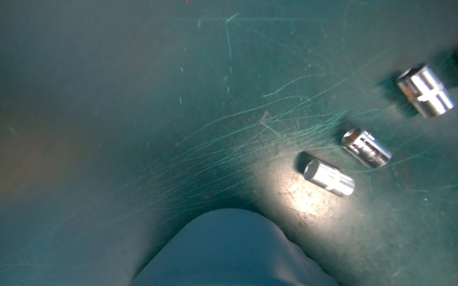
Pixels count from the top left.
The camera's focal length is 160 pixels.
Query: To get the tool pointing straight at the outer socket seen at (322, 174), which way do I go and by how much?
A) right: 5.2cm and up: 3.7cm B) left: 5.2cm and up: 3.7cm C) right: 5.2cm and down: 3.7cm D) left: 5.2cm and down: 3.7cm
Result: A
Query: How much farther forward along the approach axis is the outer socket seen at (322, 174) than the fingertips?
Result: 0.9cm
